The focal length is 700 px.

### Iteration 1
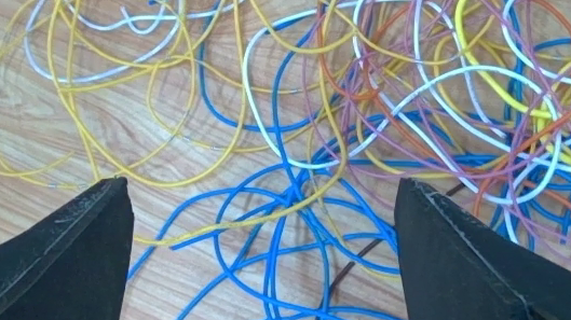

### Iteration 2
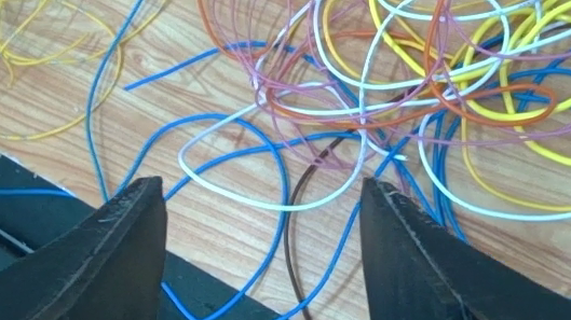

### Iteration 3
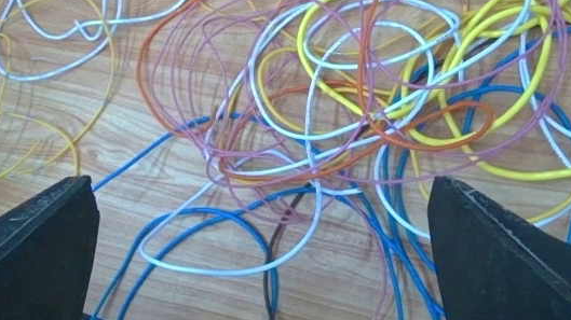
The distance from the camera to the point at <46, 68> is 14in.
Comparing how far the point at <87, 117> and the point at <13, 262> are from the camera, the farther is the point at <87, 117>.
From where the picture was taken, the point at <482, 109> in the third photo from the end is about 10in away.
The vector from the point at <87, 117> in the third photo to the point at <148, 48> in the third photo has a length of 2in.
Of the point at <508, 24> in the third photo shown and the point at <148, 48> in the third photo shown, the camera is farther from the point at <148, 48> in the third photo shown.
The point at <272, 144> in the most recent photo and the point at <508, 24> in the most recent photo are 4in apart.
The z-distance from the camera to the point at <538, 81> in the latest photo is 10in.
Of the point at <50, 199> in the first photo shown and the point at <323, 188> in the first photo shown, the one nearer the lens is the point at <323, 188> in the first photo shown.
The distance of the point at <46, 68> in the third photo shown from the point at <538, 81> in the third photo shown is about 10in.
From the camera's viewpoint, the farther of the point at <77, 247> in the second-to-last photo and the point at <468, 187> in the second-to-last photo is the point at <468, 187> in the second-to-last photo.
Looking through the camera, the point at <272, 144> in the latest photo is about 12in away.
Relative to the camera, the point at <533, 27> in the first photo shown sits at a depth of 11in.
